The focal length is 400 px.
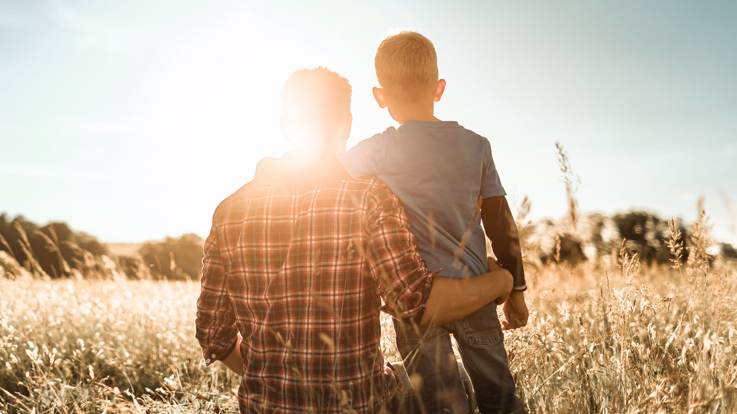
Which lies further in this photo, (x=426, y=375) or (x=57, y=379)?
(x=57, y=379)

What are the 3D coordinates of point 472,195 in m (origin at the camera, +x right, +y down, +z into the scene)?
(0.49, -0.05, 1.87)

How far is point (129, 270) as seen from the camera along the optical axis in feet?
52.1

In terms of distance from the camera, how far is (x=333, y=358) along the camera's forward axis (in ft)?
4.74

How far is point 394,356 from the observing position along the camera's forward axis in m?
2.76

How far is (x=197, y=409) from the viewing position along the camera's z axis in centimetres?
220

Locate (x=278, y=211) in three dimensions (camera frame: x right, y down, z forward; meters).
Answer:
(-0.34, 0.02, 1.52)

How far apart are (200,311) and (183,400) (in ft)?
3.44

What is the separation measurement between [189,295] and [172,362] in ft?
9.04

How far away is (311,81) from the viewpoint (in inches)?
68.1

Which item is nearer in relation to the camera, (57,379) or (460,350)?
(460,350)

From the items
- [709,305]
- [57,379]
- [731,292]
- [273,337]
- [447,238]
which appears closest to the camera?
[273,337]

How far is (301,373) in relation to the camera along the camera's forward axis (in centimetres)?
147

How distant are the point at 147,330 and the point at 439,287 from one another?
333cm

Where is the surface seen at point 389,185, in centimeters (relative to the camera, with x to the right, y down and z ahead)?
(10, -10, 184)

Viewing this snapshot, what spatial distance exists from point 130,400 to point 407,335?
2.24 m

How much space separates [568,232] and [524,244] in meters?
0.26

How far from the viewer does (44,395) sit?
2.37 meters

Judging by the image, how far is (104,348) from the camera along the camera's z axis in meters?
2.84

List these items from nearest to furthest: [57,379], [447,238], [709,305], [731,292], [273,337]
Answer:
[273,337] < [447,238] < [57,379] < [709,305] < [731,292]

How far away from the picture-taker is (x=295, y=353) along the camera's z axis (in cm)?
147

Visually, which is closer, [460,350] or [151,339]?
[460,350]

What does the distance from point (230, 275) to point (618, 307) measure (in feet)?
5.91
